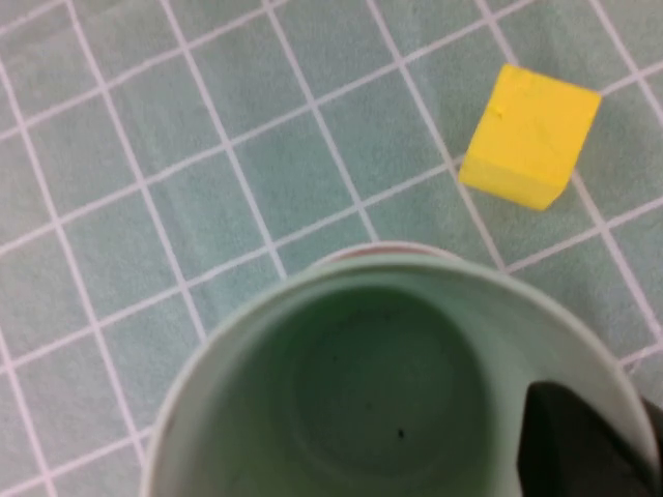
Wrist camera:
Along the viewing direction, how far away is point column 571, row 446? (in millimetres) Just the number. 89
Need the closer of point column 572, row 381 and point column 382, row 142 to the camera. point column 572, row 381
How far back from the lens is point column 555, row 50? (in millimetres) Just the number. 270
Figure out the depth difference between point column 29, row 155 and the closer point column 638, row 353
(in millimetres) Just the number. 46
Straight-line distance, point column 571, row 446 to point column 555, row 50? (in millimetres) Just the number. 224
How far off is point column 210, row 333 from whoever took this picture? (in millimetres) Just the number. 269
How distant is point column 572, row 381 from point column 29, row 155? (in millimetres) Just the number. 264
